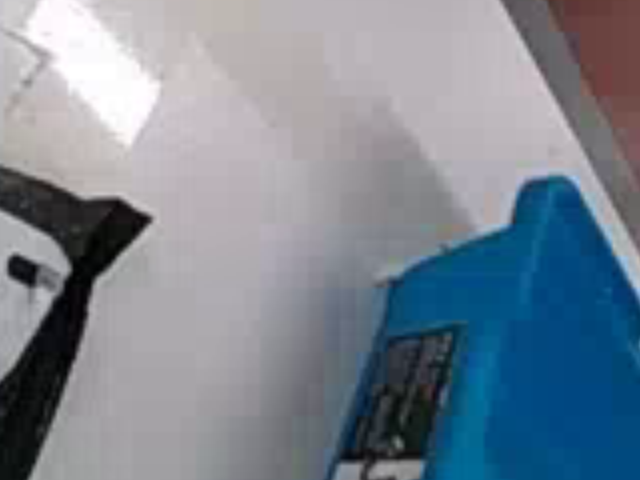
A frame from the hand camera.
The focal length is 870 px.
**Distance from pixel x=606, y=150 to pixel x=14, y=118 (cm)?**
Straight line: 283.2 cm.

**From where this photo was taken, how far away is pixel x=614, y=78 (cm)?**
The depth is 303.4 cm.

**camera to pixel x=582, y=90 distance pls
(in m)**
Estimated at 2.777 m.

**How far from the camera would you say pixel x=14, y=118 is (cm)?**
23.7 cm, roughly.

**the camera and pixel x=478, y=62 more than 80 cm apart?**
nope

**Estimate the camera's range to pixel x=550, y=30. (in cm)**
Roughly 261.6 cm.

